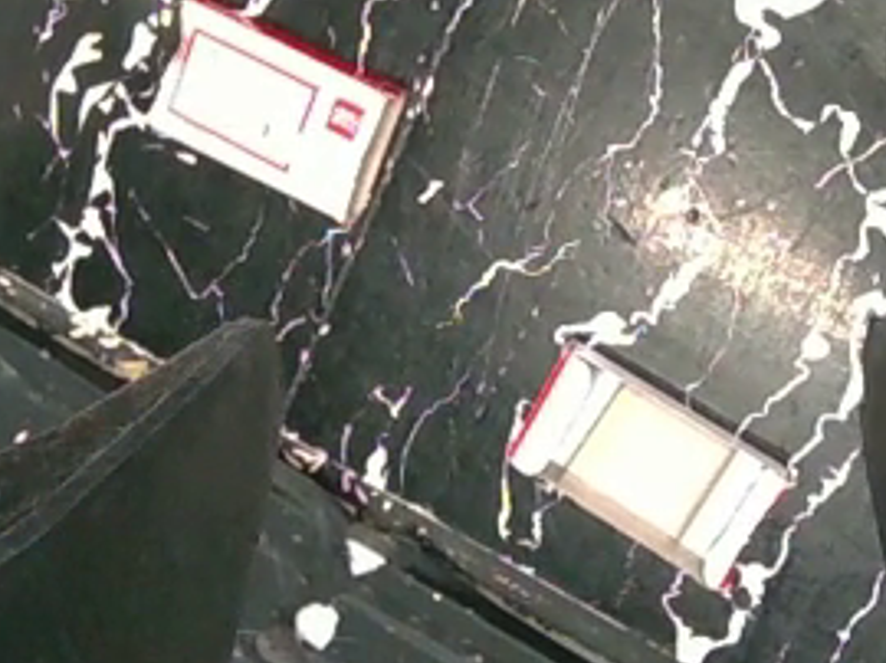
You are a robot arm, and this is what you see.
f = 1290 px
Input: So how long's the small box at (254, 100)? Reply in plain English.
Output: The estimate for the length of the small box at (254, 100) is 2.7 inches.
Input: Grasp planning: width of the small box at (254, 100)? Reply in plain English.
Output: To grasp the small box at (254, 100), the gripper must open about 1.6 inches.
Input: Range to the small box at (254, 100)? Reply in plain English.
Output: In this image, the depth of the small box at (254, 100) is roughly 14.2 inches.
